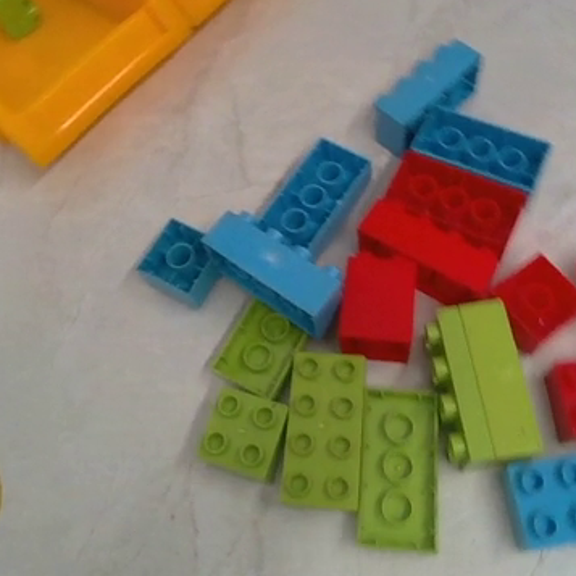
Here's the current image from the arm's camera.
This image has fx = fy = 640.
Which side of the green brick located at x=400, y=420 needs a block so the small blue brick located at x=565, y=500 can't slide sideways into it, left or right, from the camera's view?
right

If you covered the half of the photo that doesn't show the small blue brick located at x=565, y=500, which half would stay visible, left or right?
right

